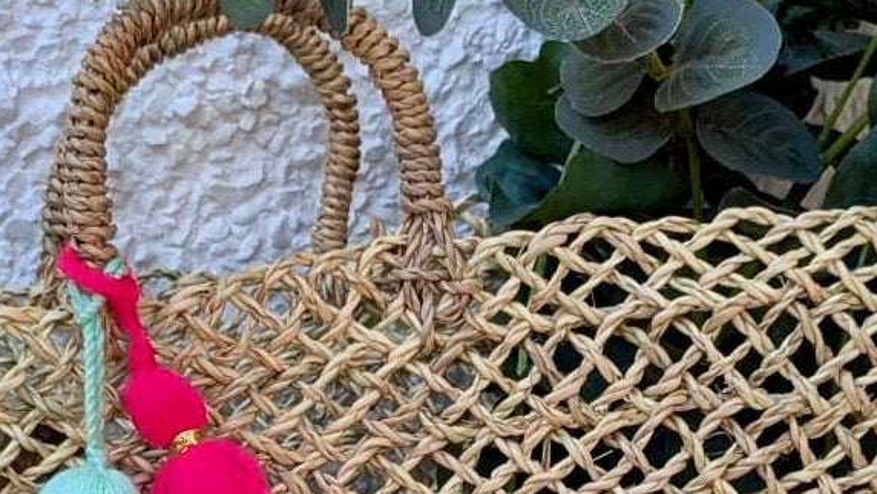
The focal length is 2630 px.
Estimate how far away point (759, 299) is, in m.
0.795
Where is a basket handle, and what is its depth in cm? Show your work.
Location: (312, 48)
Endpoints: (74, 85), (440, 158)
Apparent size = √((440 - 74)² + (158 - 85)²) = 373 px
Actual size ≈ 11.6 cm
Depth = focal length × actual size / apparent size = 2630 × 11.6 / 373 = 81.8 cm
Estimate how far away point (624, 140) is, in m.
0.847
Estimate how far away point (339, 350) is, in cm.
79.5
